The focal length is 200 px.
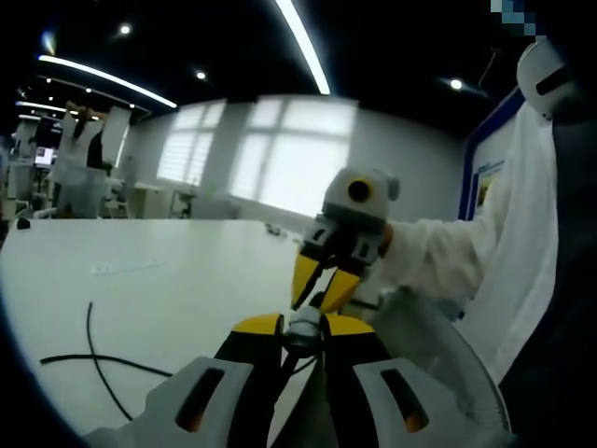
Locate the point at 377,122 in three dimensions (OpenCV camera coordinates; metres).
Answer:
(0.989, -1.336, 2.189)

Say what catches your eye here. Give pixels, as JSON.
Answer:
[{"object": "small pale cable gland", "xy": [303, 323]}]

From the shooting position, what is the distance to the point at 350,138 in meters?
2.307

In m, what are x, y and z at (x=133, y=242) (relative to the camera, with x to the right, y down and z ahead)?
(-0.688, 0.069, 0.593)

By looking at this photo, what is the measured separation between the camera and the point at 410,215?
2.135 meters

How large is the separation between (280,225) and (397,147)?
1.839m

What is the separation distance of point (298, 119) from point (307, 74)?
27.90 inches

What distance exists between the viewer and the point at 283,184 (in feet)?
8.414

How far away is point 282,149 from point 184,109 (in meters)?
2.590

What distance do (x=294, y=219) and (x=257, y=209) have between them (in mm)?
544

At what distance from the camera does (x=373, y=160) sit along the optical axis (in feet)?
7.337

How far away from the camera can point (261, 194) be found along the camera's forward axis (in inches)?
104.46

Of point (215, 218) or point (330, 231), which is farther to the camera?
point (215, 218)

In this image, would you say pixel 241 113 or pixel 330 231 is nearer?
pixel 330 231

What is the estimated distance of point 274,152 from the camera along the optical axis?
2579 mm

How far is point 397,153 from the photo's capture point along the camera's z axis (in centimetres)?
214.3

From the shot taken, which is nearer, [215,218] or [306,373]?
[306,373]

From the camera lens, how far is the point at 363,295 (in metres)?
2.263
